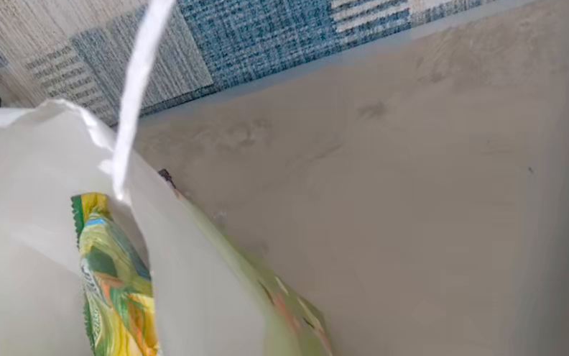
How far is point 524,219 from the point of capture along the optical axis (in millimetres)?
369

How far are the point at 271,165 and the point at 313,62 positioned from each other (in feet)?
0.437

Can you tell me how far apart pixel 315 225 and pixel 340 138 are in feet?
0.279

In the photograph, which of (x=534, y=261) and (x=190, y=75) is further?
(x=190, y=75)

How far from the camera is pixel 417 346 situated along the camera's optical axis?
1.099ft

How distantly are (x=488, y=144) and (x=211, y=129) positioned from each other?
0.251m

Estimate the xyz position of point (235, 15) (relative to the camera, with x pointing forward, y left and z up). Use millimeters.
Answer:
(517, 55, 154)

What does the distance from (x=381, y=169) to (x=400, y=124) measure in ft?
0.147

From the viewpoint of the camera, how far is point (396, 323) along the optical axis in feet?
1.140

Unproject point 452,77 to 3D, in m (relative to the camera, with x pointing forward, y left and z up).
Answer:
(0.460, -0.136, 0.076)

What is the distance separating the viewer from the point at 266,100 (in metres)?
0.515

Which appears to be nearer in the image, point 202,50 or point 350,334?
point 350,334

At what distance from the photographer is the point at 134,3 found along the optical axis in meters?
0.497

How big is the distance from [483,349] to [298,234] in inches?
5.97

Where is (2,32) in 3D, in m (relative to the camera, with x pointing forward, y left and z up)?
(0.503, 0.311, 0.152)

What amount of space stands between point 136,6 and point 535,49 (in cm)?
35.9

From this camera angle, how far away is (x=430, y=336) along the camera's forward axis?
337mm

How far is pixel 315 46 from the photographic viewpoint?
1.804ft

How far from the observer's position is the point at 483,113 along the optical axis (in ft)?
1.411

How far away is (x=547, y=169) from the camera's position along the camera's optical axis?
1.269 ft
